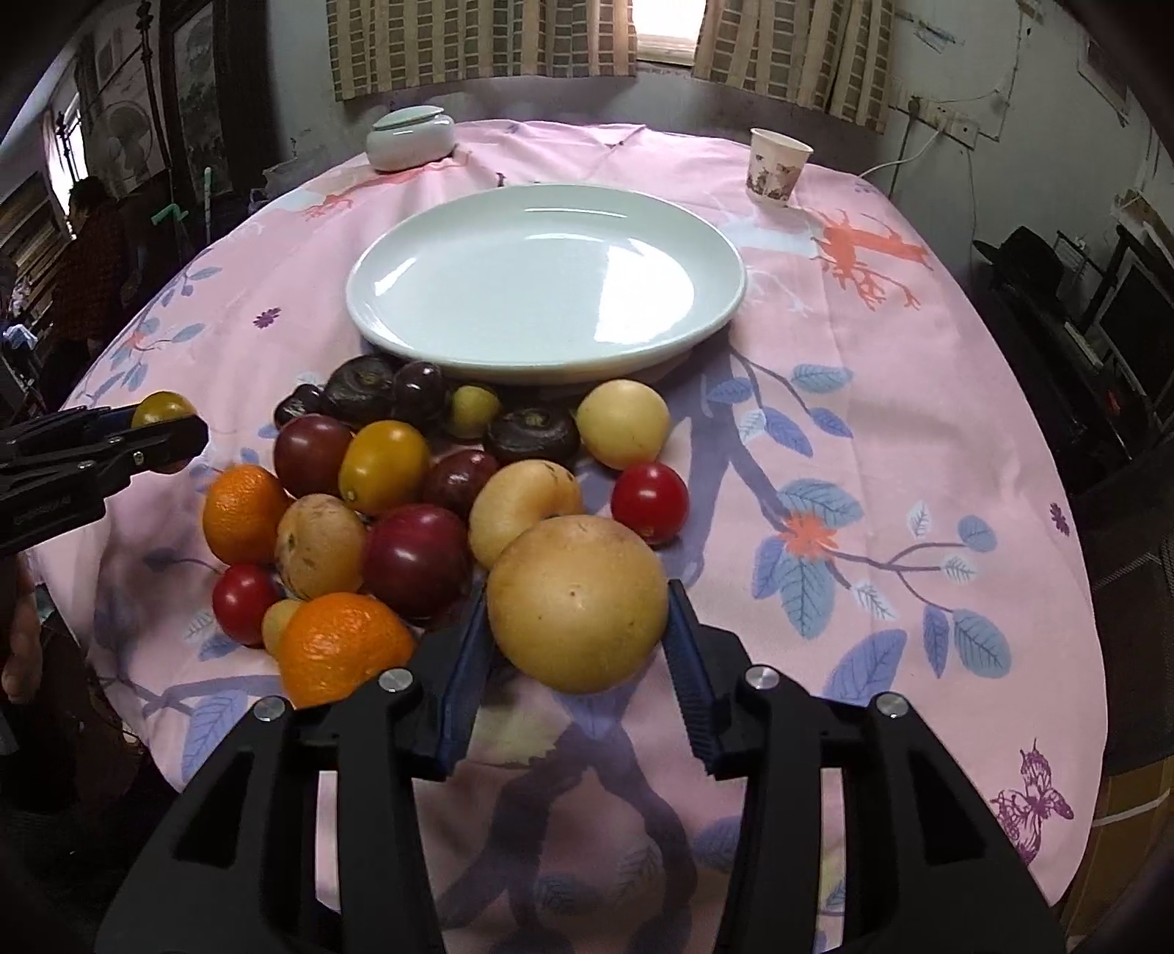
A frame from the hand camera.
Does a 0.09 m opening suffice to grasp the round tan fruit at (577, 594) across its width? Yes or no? Yes
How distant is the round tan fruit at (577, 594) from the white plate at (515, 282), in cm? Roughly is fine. 24
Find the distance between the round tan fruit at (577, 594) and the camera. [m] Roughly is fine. 0.10
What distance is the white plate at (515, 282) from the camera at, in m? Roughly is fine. 0.28
